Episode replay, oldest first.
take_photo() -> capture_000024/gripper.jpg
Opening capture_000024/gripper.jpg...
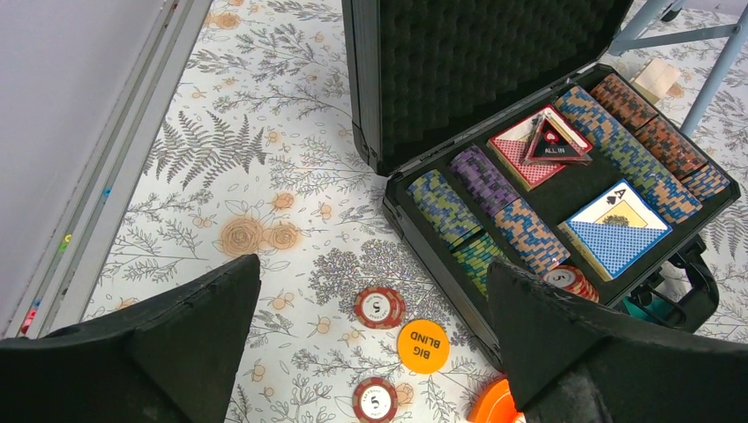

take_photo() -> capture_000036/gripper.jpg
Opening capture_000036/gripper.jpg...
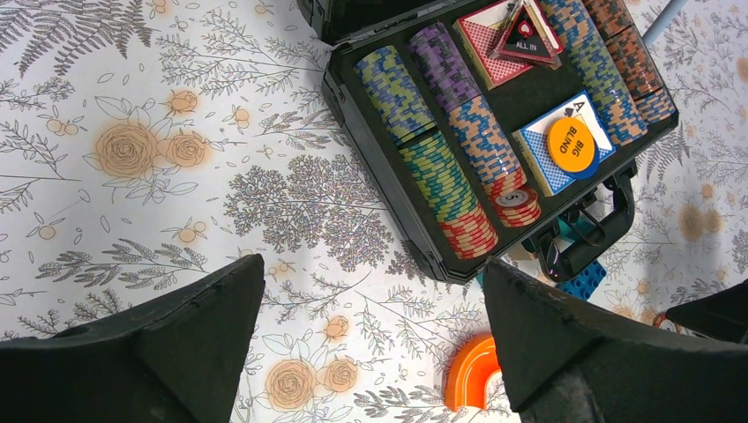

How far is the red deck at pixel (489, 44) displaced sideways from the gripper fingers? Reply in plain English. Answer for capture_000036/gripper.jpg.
Seen from the wrist camera, the red deck at pixel (489, 44) is offset from the fingertips by 10 cm right.
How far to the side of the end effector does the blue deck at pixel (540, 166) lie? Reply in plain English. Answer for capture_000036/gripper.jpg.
Seen from the wrist camera, the blue deck at pixel (540, 166) is offset from the fingertips by 14 cm right.
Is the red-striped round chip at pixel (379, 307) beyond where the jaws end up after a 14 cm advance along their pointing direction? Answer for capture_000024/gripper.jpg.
No
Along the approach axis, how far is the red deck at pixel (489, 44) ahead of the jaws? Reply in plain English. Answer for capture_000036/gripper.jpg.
The forward offset of the red deck at pixel (489, 44) from the gripper's fingertips along the gripper's pointing direction is 24 cm.
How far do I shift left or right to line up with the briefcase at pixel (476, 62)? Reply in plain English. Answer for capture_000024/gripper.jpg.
For the fingers to line up with the briefcase at pixel (476, 62), the hand should shift 10 cm right.
